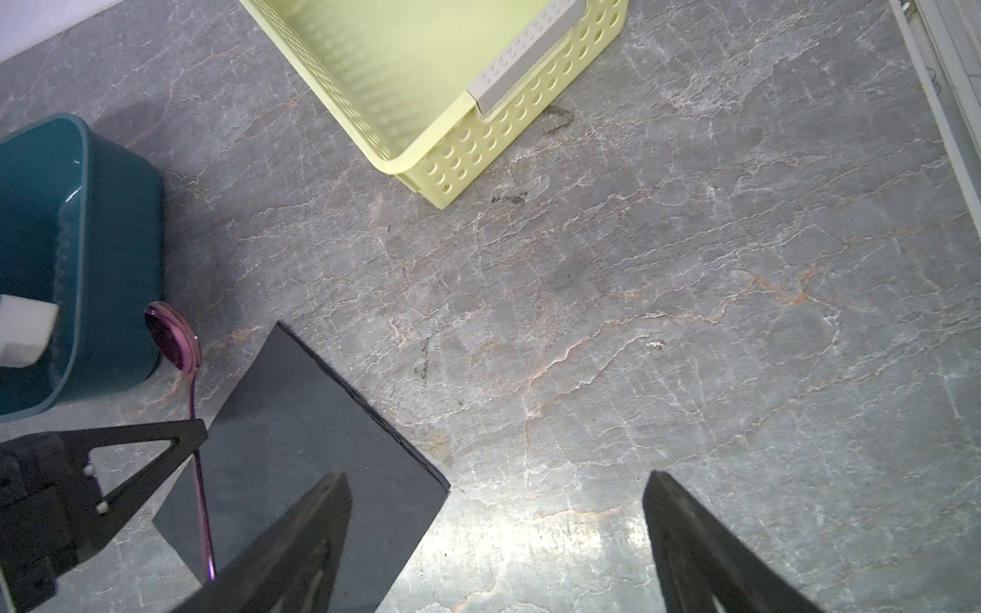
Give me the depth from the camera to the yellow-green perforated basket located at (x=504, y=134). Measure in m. approximately 0.250 meters
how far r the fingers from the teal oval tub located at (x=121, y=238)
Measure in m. approximately 0.389 meters
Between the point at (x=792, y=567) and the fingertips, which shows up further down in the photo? the point at (x=792, y=567)
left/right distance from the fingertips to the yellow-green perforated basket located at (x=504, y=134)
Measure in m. right 0.009 meters
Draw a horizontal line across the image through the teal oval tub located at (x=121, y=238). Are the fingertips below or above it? below
